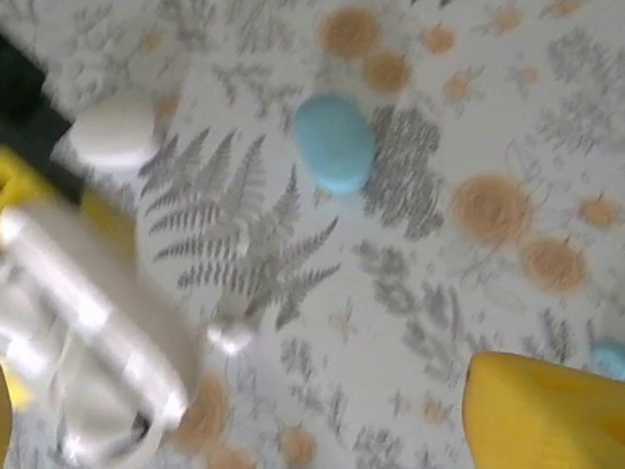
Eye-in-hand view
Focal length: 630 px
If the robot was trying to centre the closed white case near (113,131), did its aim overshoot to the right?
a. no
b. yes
b.
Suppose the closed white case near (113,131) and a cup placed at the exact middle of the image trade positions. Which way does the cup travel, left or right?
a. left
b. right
a.
